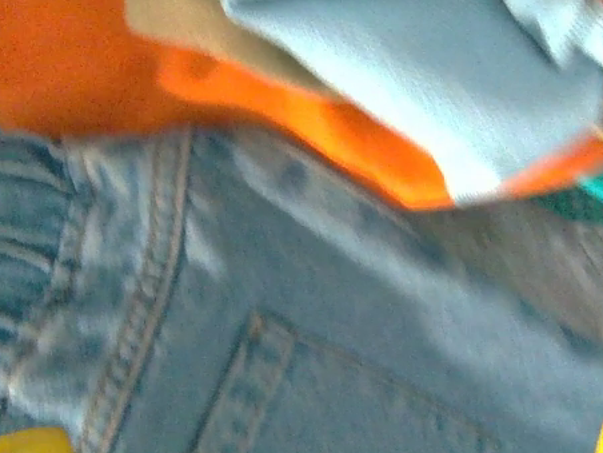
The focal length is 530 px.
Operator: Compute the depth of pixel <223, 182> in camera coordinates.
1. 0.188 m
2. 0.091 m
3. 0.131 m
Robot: 1
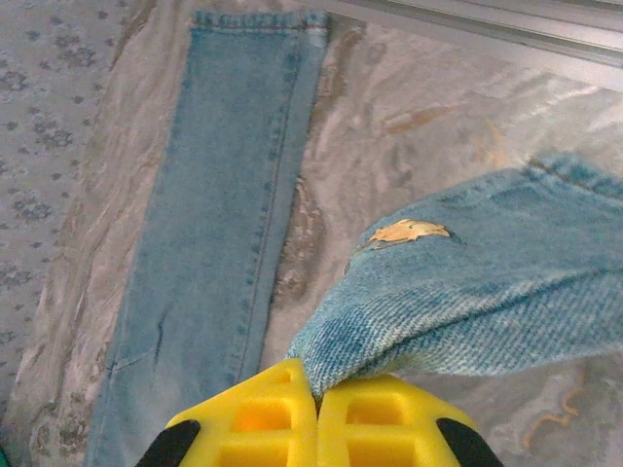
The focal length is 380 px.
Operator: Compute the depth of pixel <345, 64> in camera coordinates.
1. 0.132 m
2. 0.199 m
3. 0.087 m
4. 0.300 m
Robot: 4
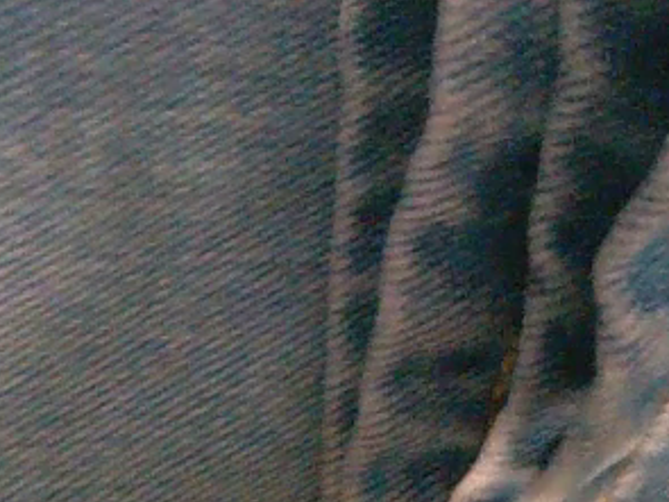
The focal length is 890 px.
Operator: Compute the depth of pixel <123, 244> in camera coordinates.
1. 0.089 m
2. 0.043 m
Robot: 1
